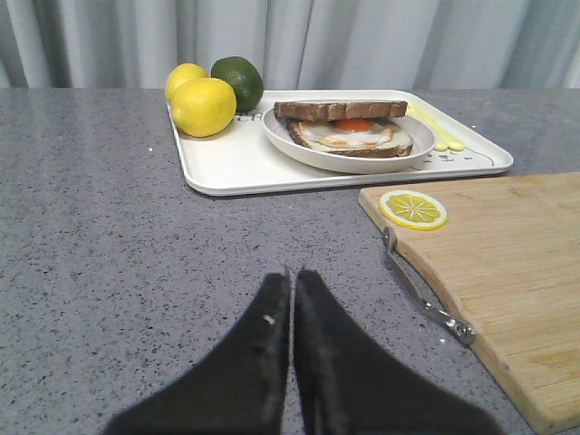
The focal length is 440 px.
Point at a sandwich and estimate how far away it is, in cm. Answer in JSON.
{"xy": [353, 129], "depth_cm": 49.3}
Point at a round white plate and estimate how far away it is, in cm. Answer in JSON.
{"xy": [294, 153], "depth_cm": 44.9}
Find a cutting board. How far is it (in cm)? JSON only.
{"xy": [500, 265], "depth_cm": 33.5}
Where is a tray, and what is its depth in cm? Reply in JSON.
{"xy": [232, 162], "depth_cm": 46.6}
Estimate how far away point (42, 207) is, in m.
0.371
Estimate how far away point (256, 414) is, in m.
0.058
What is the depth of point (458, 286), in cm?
30.9
